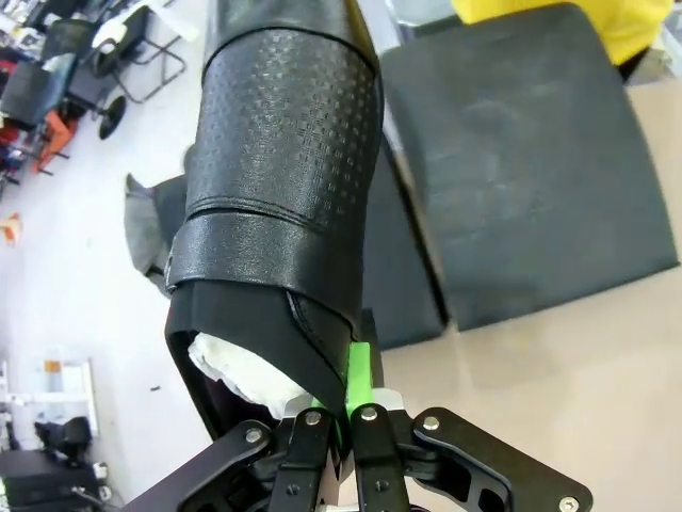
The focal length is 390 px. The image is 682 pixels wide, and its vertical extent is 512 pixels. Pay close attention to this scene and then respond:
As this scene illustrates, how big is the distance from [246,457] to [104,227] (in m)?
2.541

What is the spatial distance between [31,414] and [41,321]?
745 mm

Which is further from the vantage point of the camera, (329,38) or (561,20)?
(561,20)

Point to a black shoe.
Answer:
(279,181)

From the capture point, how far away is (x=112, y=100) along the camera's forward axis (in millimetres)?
2393

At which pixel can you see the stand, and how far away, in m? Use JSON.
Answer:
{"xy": [528, 181], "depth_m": 0.286}

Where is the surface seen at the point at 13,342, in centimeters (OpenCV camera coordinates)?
(-302.6, 74.5, 256.3)

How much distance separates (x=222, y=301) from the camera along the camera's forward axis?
0.340 feet

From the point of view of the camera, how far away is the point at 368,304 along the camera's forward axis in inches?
13.23

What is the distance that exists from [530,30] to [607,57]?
0.246 feet

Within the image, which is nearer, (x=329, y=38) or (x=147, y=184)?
(x=329, y=38)

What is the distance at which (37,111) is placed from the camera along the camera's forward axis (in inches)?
73.33

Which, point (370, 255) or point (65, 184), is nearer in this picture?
point (370, 255)

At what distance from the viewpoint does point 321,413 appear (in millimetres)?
106

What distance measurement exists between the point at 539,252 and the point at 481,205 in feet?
0.203

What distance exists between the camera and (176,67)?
84.86 inches

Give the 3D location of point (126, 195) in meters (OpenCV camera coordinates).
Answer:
(-0.492, -0.149, 0.776)

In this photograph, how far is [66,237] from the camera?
2345 millimetres

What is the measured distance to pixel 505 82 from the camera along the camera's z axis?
284mm
